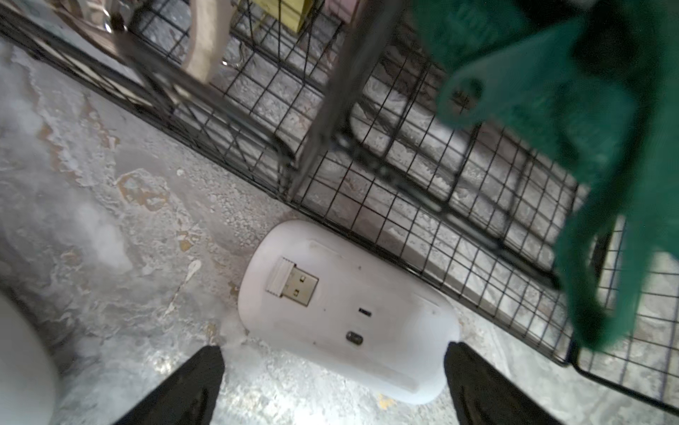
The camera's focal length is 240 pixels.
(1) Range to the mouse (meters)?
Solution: 0.104 meters.
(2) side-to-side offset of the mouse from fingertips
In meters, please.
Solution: 0.003 meters right.
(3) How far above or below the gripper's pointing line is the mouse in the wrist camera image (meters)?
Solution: 0.007 meters up.
